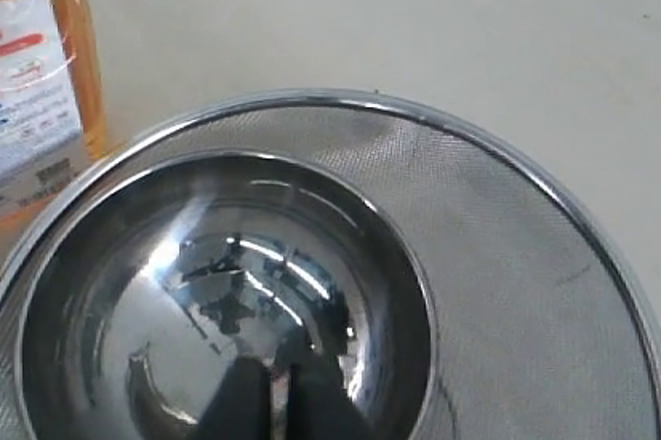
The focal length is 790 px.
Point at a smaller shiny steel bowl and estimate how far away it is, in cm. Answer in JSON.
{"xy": [218, 258], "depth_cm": 29.1}
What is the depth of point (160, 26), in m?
0.427
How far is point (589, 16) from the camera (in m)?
0.420
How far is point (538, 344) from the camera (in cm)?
28.5
